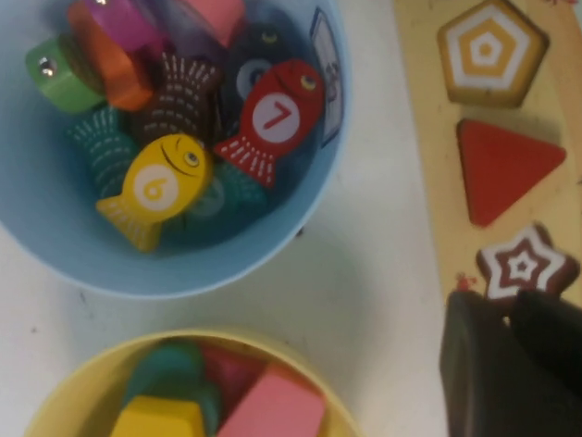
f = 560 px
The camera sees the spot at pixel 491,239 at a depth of 8 inches.
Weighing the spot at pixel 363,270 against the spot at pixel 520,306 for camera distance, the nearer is the spot at pixel 520,306.
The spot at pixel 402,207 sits 8 inches from the camera.
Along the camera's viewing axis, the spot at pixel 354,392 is 9 inches out.
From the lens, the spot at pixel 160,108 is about 8 inches away.
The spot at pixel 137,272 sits 7 inches from the camera.
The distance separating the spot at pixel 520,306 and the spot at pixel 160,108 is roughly 5 inches.
